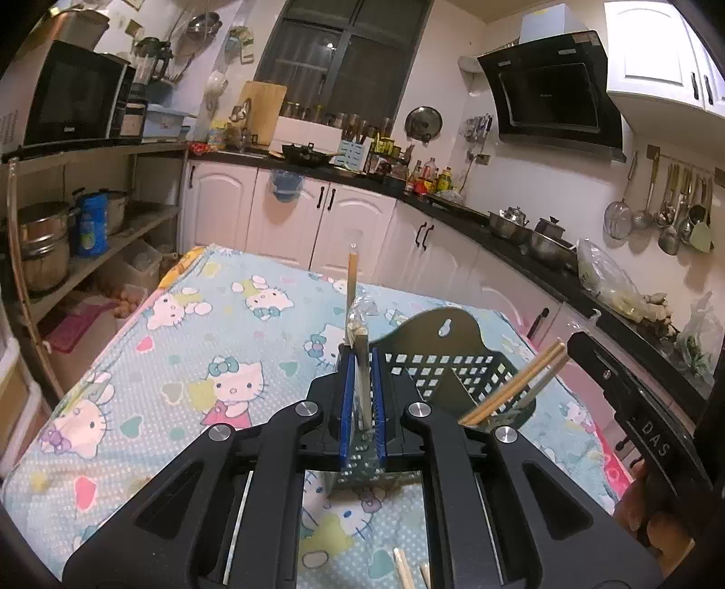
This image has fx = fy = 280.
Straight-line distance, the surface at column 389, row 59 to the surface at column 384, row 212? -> Around 4.6 feet.
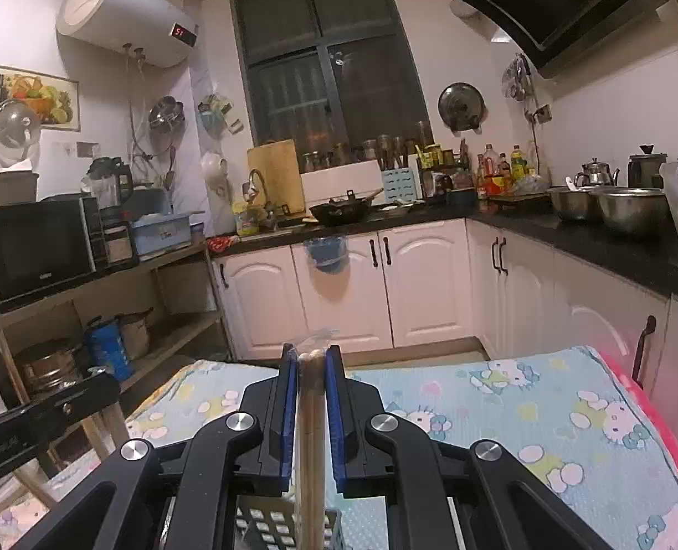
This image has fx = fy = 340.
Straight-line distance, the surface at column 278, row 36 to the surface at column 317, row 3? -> Around 1.3 feet.
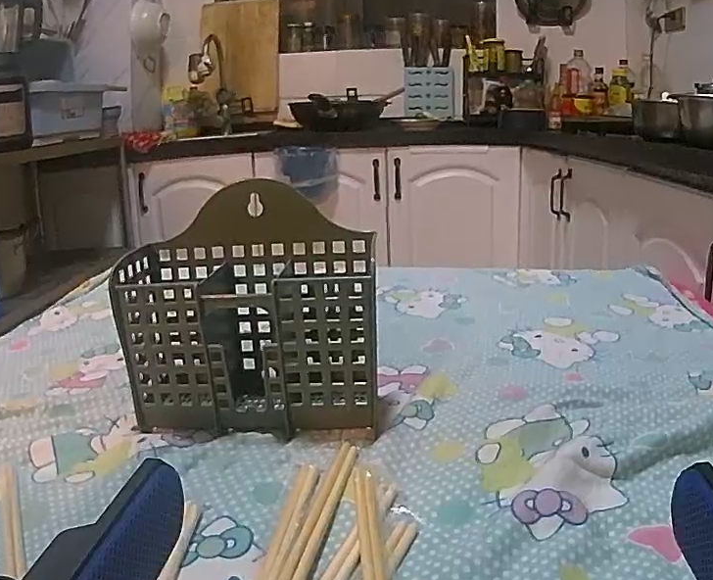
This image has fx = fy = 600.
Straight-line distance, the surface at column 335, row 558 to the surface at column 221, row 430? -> Around 0.5 feet.
